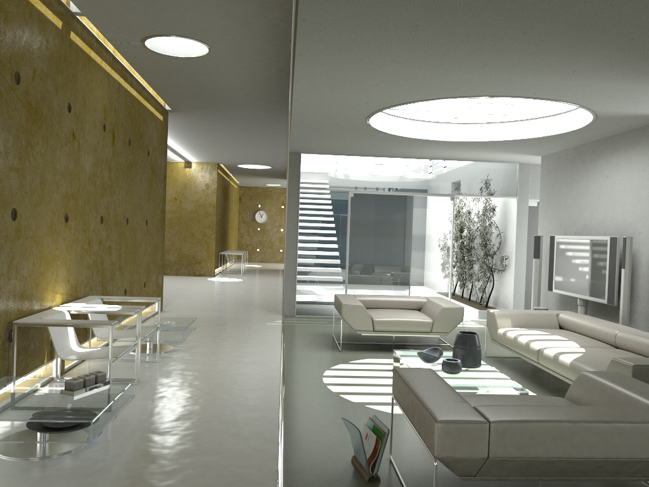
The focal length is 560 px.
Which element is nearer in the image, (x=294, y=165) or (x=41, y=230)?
(x=41, y=230)

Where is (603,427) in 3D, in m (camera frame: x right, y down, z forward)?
(1.27, 0.84, 2.56)

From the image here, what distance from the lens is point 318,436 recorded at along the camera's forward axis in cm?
385

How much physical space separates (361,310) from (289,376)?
1513mm

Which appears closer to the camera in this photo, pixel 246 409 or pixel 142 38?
pixel 246 409

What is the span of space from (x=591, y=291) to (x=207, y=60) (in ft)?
17.3

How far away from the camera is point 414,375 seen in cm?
329

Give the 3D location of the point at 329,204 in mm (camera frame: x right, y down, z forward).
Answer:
(89, -647, 9336)

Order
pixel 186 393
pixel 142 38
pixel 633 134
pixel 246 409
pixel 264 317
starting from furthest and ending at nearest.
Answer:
pixel 264 317
pixel 633 134
pixel 142 38
pixel 186 393
pixel 246 409

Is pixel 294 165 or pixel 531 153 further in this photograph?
pixel 294 165

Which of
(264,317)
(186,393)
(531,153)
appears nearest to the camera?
(186,393)

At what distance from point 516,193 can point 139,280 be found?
20.5ft

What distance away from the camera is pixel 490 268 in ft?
33.4

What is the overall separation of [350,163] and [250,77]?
2808mm

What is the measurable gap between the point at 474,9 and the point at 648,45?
4.45 ft

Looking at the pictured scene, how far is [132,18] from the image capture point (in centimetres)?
515

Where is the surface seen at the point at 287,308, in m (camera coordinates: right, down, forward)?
(-0.62, 1.08, 9.32)

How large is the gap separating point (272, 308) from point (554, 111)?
5691 mm

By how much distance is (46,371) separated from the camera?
4.90 m

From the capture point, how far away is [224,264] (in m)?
18.8

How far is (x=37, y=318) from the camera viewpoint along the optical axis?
4281 mm

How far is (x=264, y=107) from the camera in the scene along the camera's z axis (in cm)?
870

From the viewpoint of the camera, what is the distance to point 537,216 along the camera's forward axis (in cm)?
979
